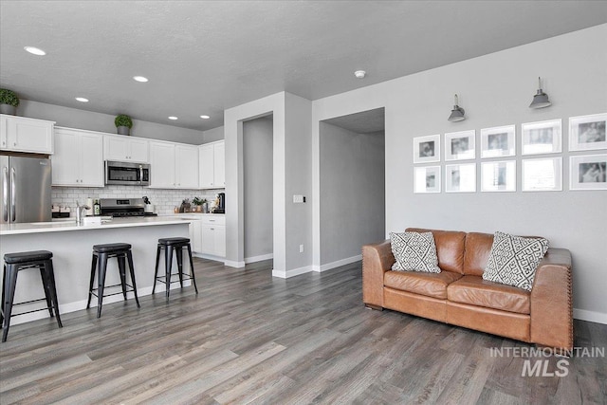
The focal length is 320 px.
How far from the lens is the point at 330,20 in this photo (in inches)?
115

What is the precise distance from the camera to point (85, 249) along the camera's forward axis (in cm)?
358

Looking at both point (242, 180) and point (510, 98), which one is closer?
point (510, 98)

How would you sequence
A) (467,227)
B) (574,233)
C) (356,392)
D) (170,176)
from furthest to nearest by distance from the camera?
(170,176) → (467,227) → (574,233) → (356,392)

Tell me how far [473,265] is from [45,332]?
13.7 ft

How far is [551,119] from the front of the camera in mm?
3262

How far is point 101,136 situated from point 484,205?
6.23 meters

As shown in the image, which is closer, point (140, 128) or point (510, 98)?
point (510, 98)

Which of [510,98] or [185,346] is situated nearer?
[185,346]

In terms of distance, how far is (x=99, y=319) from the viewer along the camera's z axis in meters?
3.22

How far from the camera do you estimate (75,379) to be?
2.14 meters

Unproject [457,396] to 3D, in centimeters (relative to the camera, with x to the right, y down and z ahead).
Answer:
(94, 118, 195)

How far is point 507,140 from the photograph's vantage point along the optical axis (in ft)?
11.4

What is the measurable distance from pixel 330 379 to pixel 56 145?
5684 mm

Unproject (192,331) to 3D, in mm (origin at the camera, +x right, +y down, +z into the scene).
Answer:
(-1017, 1177, 2920)

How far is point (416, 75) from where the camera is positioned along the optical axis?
417 centimetres

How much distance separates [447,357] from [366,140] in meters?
4.59

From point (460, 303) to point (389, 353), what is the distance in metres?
0.88

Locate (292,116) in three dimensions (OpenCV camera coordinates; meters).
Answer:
(-0.17, -1.36, 5.03)

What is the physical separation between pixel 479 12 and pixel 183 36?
2751mm

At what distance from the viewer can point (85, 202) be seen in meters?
5.88

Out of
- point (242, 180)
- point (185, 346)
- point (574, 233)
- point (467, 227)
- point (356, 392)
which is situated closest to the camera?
point (356, 392)

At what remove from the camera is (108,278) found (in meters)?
3.74
